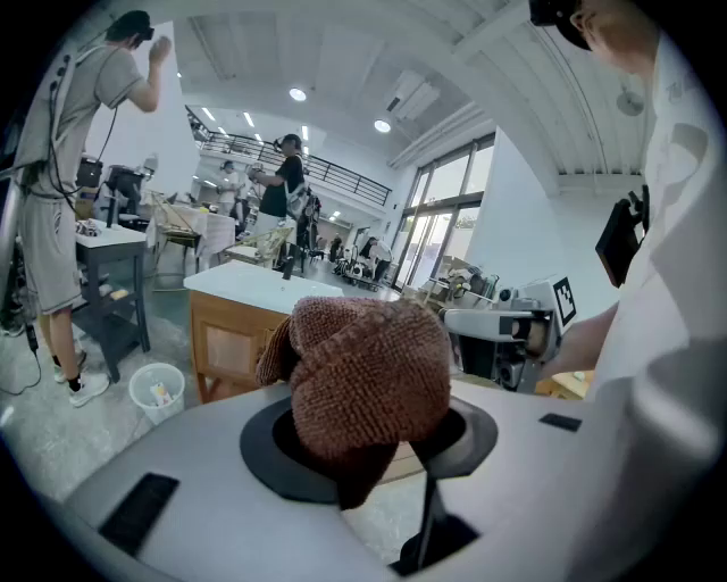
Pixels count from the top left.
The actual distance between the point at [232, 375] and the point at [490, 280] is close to 224 cm.
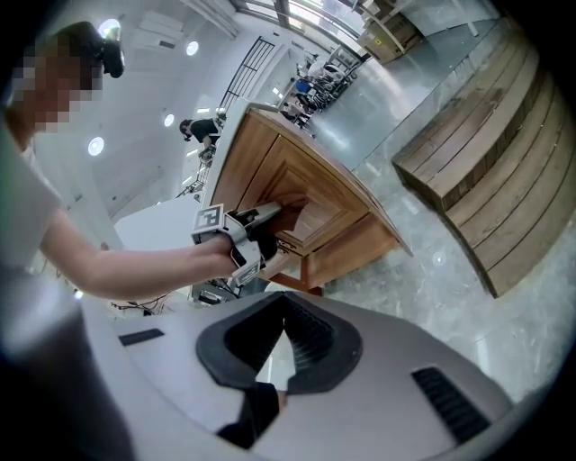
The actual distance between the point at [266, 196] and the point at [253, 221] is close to 9 cm.
